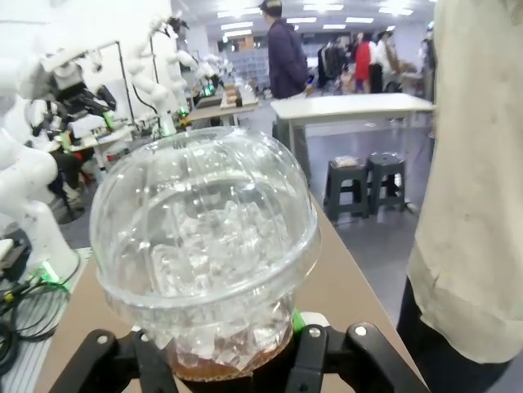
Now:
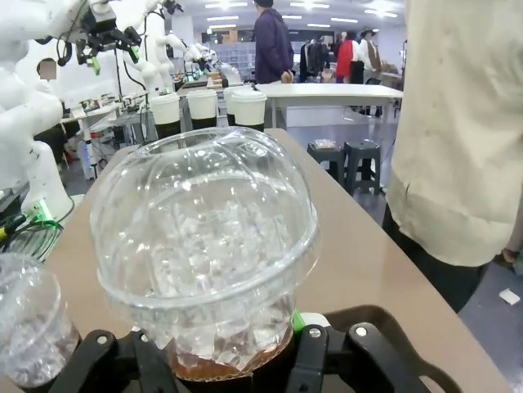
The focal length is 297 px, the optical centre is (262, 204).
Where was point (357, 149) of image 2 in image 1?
[380, 165]
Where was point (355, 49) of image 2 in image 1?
[372, 51]
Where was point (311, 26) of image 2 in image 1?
[327, 28]
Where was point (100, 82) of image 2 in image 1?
hidden
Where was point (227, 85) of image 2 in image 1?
[241, 105]
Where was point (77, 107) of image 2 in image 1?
[87, 135]
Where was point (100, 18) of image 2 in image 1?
[63, 84]
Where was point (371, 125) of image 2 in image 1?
[394, 131]
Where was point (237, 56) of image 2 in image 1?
[255, 63]
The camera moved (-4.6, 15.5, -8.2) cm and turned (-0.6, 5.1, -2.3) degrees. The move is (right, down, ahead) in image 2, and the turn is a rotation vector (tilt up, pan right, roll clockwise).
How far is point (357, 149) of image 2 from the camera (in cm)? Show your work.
Match in image 1: (380, 165)
Lens distortion: too large to triangulate
Depth ≈ 225.2 cm
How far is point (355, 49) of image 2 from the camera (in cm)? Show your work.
Match in image 1: (372, 51)
Lens distortion: too large to triangulate
Depth ≈ 481.6 cm
